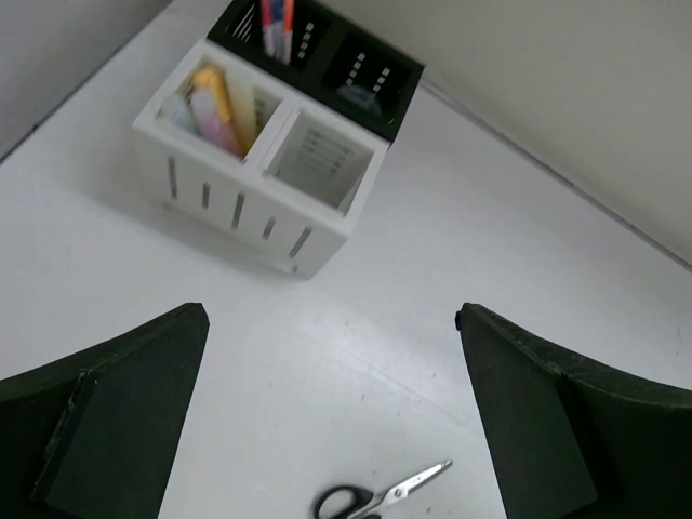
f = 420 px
Q: Work out how far left or right the white box seen at (289, 200) is from the claw. Report lengths in millimeters.
A: Left 41 millimeters
Q: How far should the end effector advance along its axis to be level with the black holder seen at (335, 56) (millimeters)?
A: 336 millimeters
